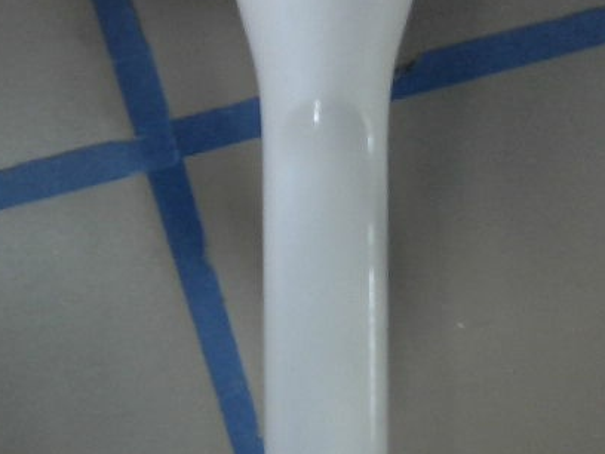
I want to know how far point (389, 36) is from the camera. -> Close to 124 mm.
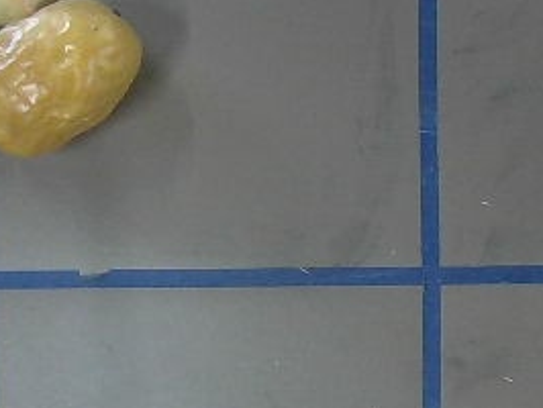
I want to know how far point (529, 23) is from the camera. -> Close to 491 mm.
